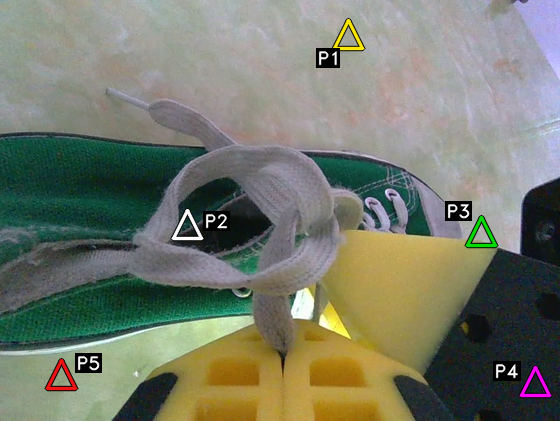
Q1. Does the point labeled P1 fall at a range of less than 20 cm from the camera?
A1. No

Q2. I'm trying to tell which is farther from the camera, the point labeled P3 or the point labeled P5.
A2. point labeled P3

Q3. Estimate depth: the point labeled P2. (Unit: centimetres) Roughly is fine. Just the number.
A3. 11

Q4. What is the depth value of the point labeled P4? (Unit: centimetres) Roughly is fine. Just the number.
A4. 7

